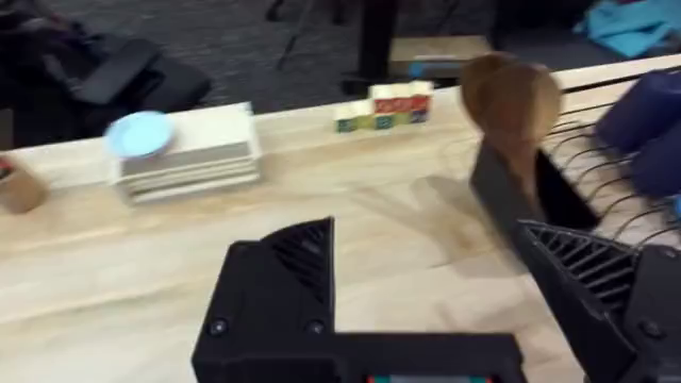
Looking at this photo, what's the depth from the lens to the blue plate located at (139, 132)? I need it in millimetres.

505

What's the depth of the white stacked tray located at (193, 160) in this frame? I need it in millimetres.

518

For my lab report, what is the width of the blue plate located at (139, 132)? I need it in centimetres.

8.4

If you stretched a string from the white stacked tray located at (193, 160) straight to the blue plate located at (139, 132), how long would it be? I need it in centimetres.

7.4

